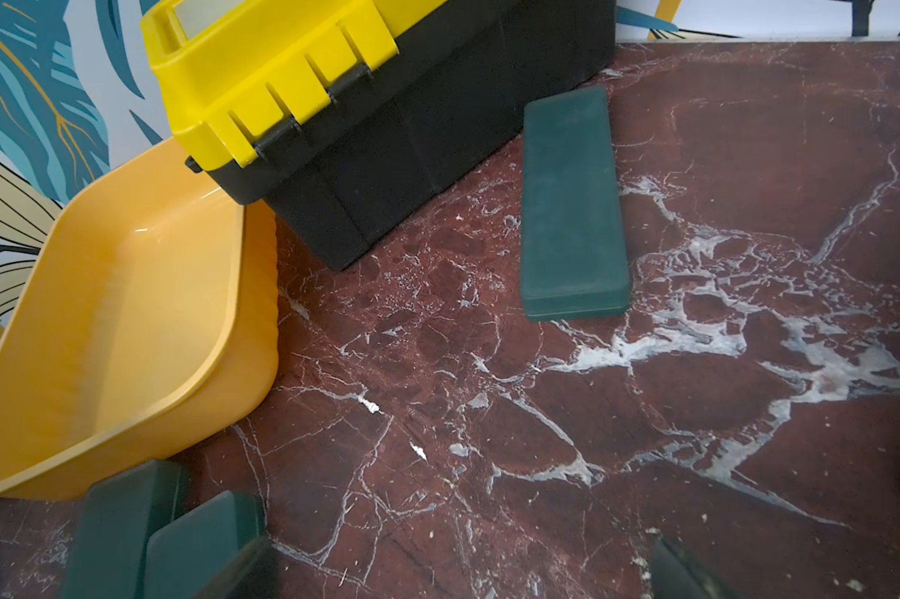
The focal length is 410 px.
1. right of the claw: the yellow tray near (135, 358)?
No.
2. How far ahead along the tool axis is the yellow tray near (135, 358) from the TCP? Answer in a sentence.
That'd be 27.7 cm.
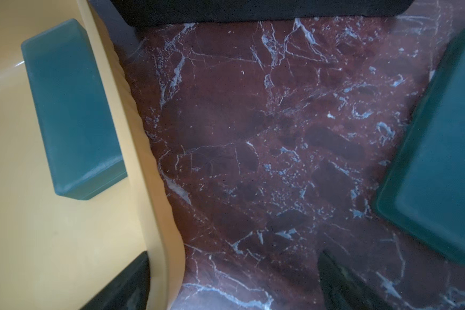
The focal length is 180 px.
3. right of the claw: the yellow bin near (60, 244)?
No.
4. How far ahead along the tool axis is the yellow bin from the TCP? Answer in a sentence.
That'd be 5.1 cm.
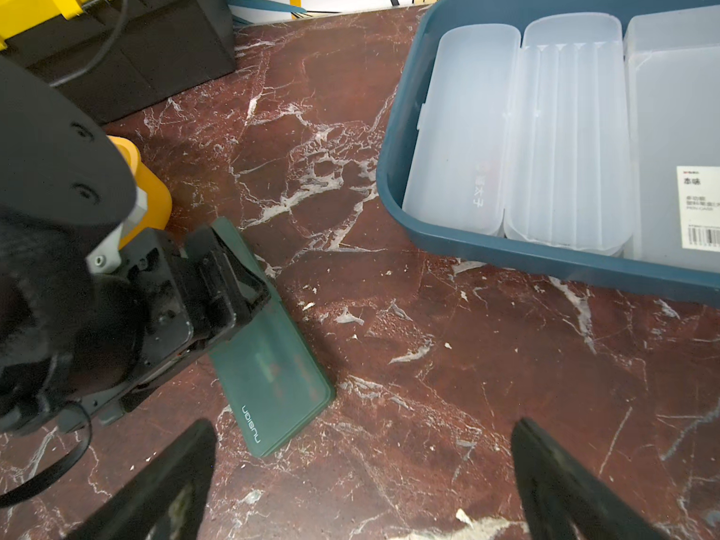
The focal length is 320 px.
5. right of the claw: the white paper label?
Yes.
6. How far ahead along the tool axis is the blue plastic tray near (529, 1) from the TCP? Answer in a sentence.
That'd be 29.1 cm.
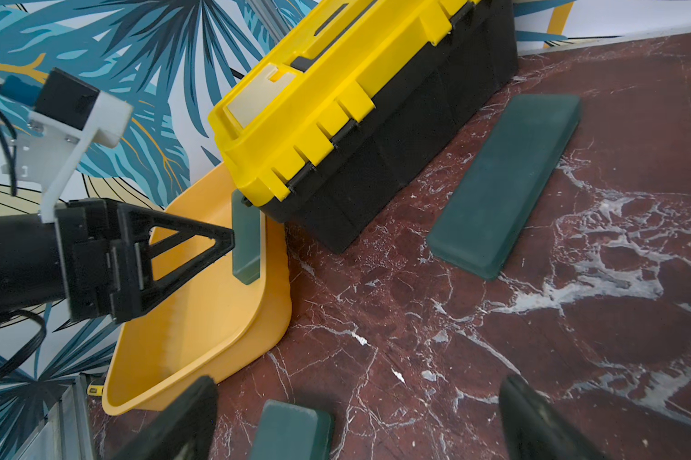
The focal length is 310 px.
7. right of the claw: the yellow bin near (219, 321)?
No.
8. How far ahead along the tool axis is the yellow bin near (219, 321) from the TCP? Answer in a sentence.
That'd be 25.9 cm.
